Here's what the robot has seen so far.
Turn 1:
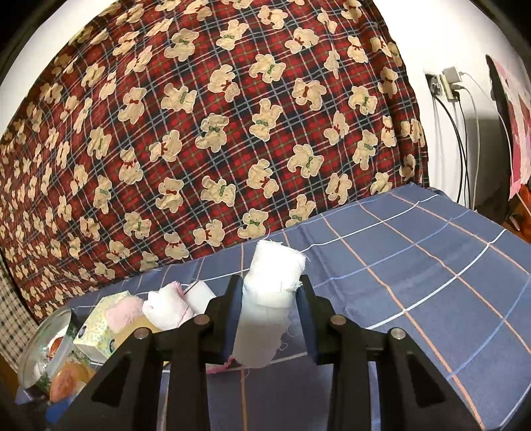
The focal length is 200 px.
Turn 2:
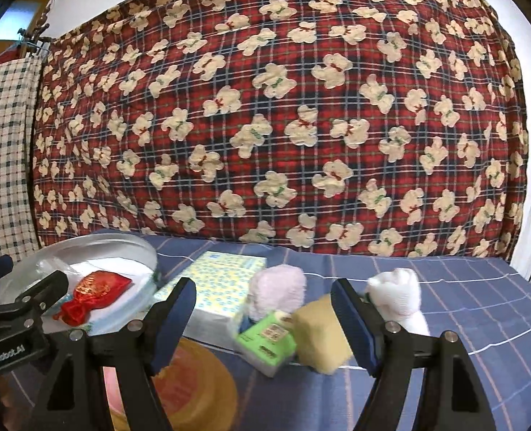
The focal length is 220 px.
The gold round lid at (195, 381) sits 109mm from the camera.
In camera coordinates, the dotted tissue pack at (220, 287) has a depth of 222mm.
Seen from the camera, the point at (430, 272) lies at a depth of 342mm.
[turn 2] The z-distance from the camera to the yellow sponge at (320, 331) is 161mm.
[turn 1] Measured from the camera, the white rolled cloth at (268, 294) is 103mm away.
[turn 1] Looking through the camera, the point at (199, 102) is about 317mm away.
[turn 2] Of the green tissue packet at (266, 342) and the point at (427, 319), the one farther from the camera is the point at (427, 319).
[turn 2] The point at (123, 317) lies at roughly 156mm from the camera.
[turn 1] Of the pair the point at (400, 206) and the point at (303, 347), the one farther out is the point at (400, 206).
